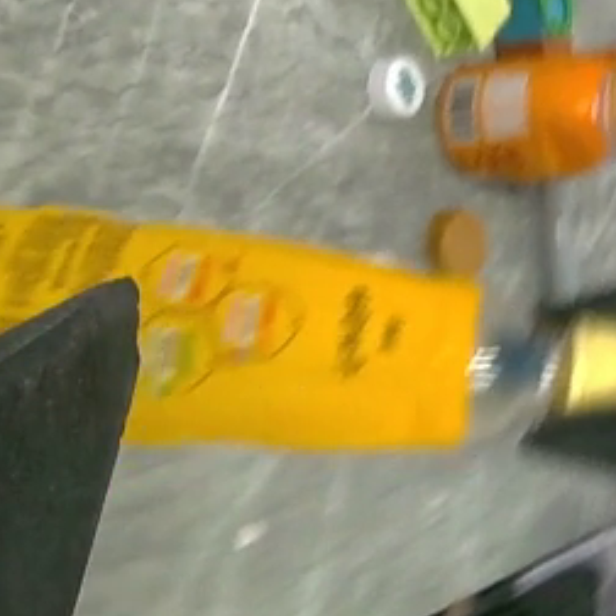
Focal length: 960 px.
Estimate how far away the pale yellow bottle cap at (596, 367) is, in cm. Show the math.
Real span ~ 2.8 cm
Edges: (589, 410), (606, 316)
Span in pixels = sqrt((606 - 589)**2 + (410 - 316)**2) = 96 px
Depth = focal length * real span / span in pixels = 960 * 2.8 / 96 = 28.0 cm
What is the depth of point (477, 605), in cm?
53.0
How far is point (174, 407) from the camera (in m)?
0.249
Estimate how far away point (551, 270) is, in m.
0.582
